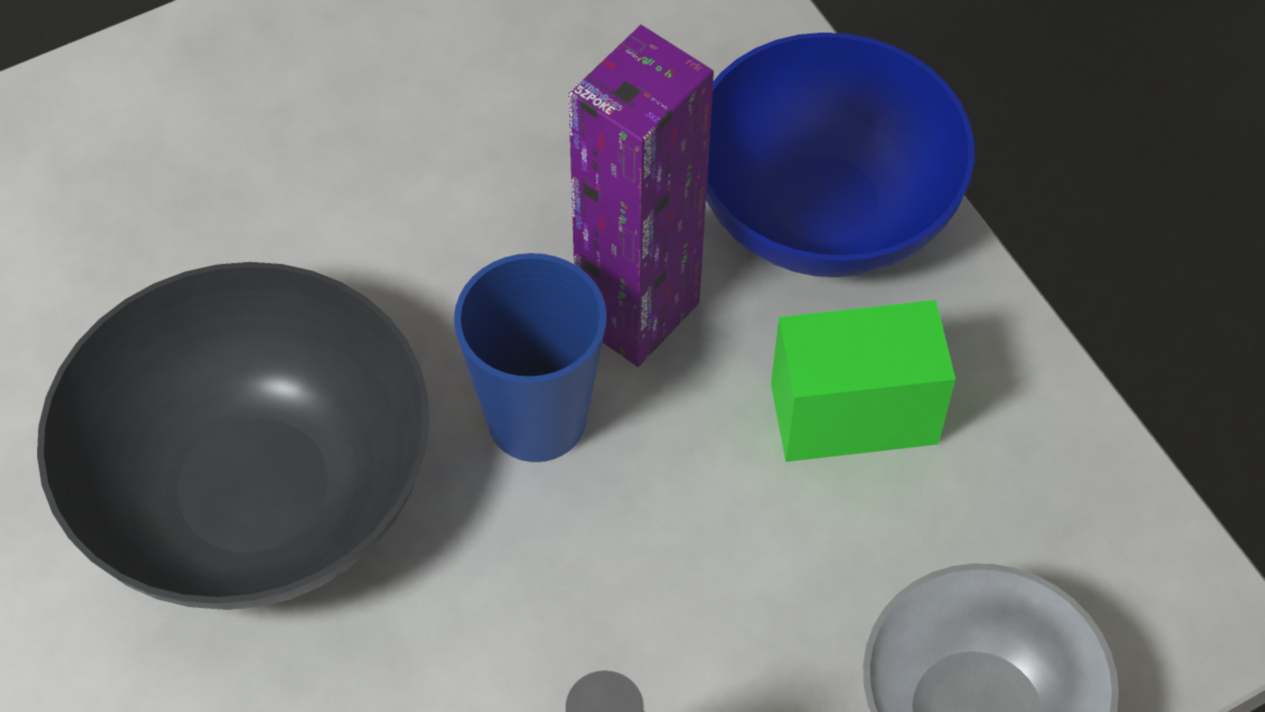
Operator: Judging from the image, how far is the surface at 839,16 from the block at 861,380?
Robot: 132.6 cm
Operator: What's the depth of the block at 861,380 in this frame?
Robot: 97.4 cm
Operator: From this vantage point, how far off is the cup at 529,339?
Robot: 101.6 cm
